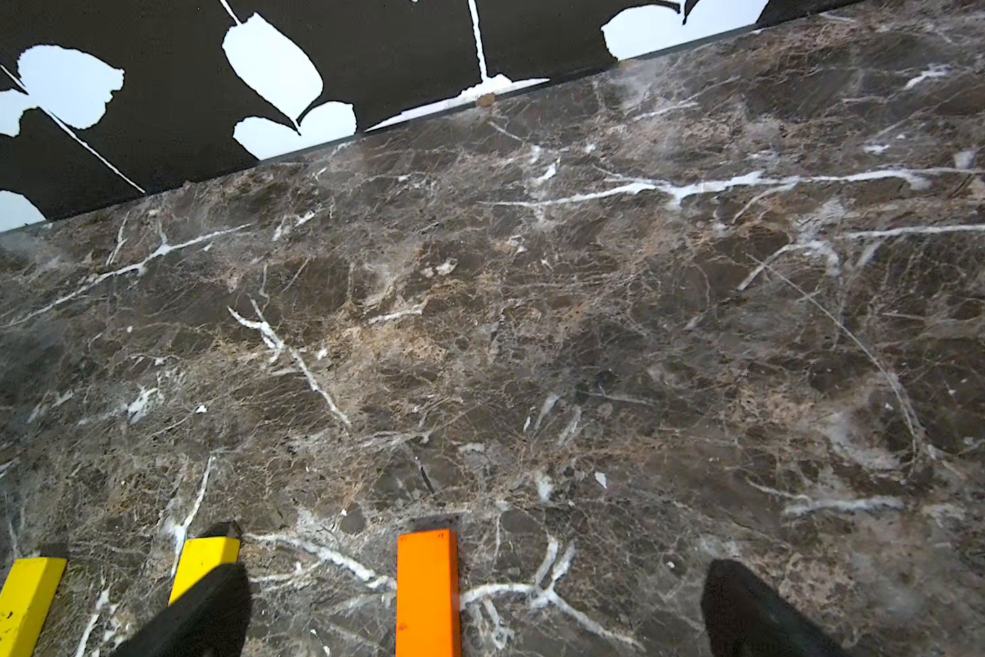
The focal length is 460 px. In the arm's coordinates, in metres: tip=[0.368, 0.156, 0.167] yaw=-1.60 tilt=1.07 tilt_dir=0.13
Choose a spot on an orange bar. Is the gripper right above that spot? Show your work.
Orange bar: pixel (427, 615)
Going straight down, the gripper lands at: (561, 622)
Gap right in the image ≈ -0.063 m
Gap up in the image ≈ 0.002 m
Image right, in the arm's axes = (cos(yaw), sin(yaw)) = (cos(-1.60), sin(-1.60)) = (-0.029, -1.000)
Image up, in the arm's axes = (-sin(yaw), cos(yaw)) = (1.000, -0.029)
Move = gap right × image right + gap up × image up = -0.063 × (-0.029, -1.000) + 0.002 × (1.000, -0.029) = (0.004, 0.063) m
New position = tip + move = (0.368, 0.156) + (0.004, 0.063) = (0.372, 0.219) m
Distance to move = √(0.004² + 0.063²) = 0.063 m
Lined up (within 0.02 m)? 0.063 ≥ 0.02, so no
